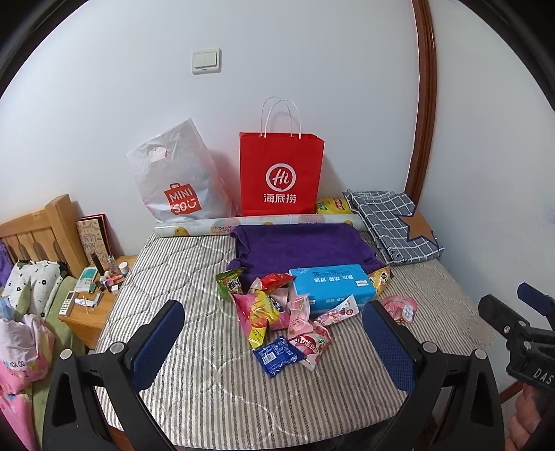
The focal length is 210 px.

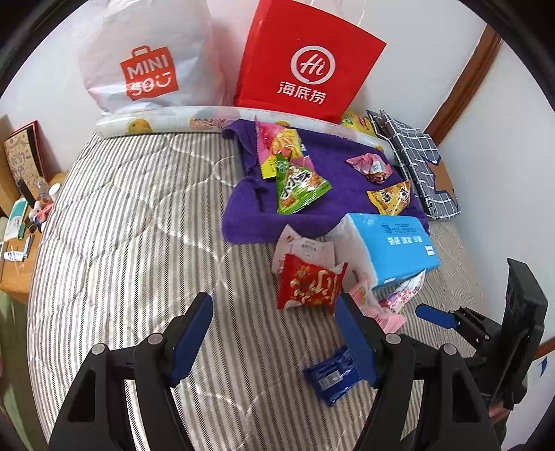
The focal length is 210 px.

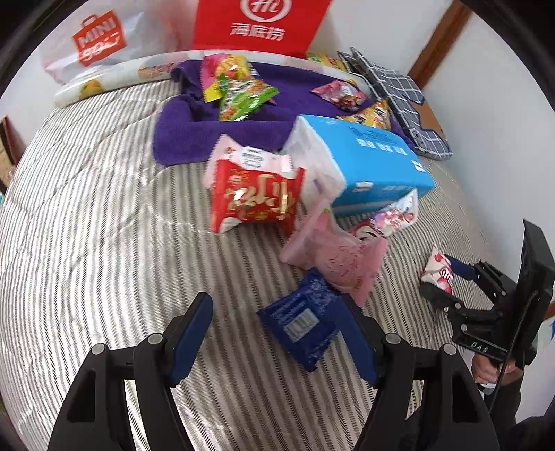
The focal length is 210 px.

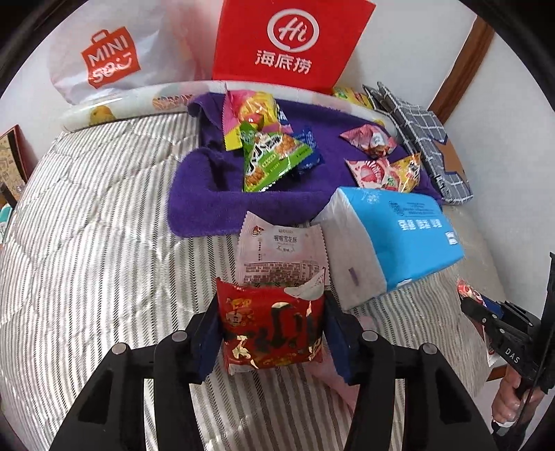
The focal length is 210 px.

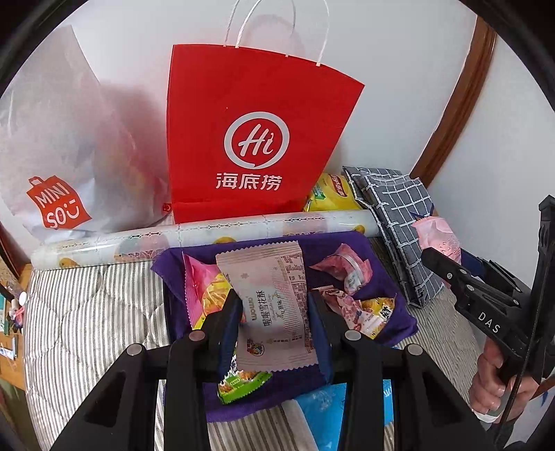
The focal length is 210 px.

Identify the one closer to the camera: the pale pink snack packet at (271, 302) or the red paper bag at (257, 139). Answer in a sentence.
The pale pink snack packet is closer.
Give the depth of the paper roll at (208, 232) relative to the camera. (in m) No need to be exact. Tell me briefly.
Depth: 0.27m.
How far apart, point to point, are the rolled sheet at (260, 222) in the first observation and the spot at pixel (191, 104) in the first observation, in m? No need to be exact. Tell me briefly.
roughly 0.43m
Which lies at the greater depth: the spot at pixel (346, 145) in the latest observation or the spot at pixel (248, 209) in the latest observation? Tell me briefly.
Probably the spot at pixel (346, 145) in the latest observation.
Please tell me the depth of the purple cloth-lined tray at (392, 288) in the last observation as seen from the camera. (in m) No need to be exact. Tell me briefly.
Approximately 0.30m.
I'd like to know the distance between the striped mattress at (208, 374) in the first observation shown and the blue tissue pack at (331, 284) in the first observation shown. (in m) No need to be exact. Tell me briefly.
Approximately 0.26m.
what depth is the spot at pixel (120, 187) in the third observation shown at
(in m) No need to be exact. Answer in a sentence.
The depth is 0.15m.
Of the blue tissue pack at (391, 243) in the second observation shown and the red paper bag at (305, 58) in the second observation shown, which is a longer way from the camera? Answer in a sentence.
My answer is the red paper bag.
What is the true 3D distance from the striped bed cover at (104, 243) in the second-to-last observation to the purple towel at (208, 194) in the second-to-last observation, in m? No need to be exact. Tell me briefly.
About 0.10m, straight-line.
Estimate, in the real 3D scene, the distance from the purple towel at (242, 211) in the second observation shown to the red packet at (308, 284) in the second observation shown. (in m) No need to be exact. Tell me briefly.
0.10m
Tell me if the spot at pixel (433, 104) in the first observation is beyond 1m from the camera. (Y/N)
N.
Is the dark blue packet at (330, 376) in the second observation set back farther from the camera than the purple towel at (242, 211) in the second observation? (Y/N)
N.
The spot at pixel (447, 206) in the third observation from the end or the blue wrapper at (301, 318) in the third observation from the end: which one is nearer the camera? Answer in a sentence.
It's the blue wrapper at (301, 318) in the third observation from the end.
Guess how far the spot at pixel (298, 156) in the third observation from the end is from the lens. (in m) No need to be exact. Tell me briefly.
Somewhere near 0.18m.
